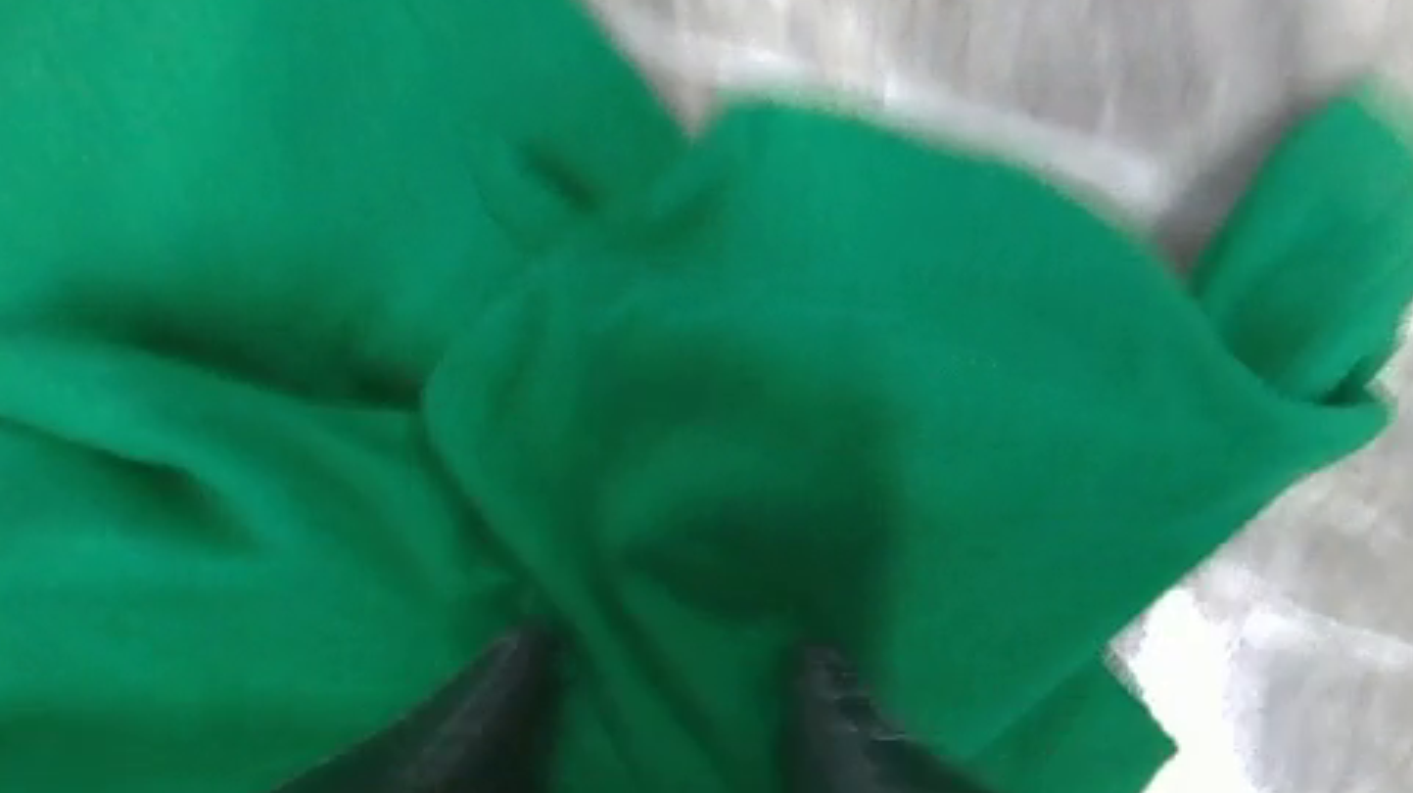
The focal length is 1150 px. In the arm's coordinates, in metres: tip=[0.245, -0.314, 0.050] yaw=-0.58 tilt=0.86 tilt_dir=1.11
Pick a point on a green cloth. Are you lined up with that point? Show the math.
Green cloth: at (277, 327)
Spot straight below the gripper: (682, 652)
Gap right in the picture: about -0.069 m
Gap up in the picture: about 0.048 m
Picture right, in the arm's axes = (cos(yaw), sin(yaw)) = (cos(-0.58), sin(-0.58)) = (0.836, -0.548)
Picture up, in the arm's axes = (-sin(yaw), cos(yaw)) = (0.548, 0.836)
Move = gap right * picture right + gap up * picture up = -0.069 * (0.836, -0.548) + 0.048 * (0.548, 0.836) = (-0.031, 0.078) m
Target = tip + move = (0.245, -0.314) + (-0.031, 0.078) = (0.214, -0.236) m
Distance to move = sqrt((-0.031)^2 + 0.078^2) = 0.084 m
Lined up (within 0.02 m)? 0.084 >= 0.02, so no
